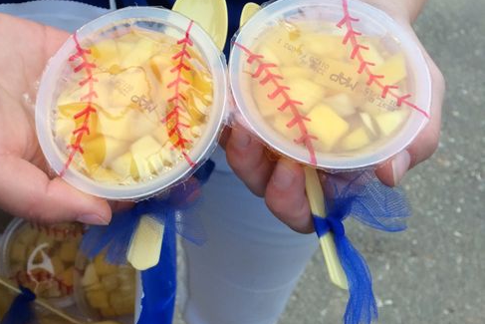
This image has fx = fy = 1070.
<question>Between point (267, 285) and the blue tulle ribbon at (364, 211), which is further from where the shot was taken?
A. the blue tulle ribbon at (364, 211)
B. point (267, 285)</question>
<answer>B.</answer>
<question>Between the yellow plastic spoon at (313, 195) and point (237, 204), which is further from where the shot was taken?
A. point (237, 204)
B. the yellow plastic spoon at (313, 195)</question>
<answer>A.</answer>
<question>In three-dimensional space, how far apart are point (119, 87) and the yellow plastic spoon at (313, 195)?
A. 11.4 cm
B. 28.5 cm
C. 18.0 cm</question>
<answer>A.</answer>
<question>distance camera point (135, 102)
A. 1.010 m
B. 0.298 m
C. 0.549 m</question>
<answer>C.</answer>
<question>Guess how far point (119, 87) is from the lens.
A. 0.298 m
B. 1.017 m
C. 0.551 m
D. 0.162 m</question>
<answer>C.</answer>
